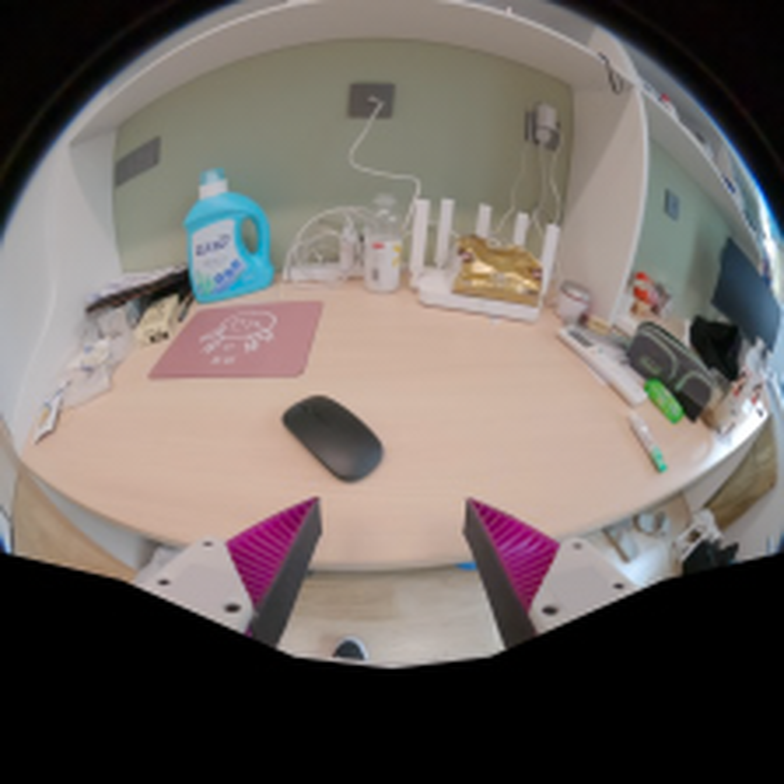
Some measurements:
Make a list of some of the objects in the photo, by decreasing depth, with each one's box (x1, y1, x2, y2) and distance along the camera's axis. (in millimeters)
blue detergent bottle: [186, 168, 273, 304]; 489 mm
clear plastic bottle: [364, 192, 402, 294]; 482 mm
gold foil bag: [452, 234, 542, 308]; 472 mm
pink mouse pad: [150, 301, 322, 378]; 422 mm
white remote control: [560, 326, 648, 406]; 371 mm
black computer mouse: [284, 396, 382, 483]; 283 mm

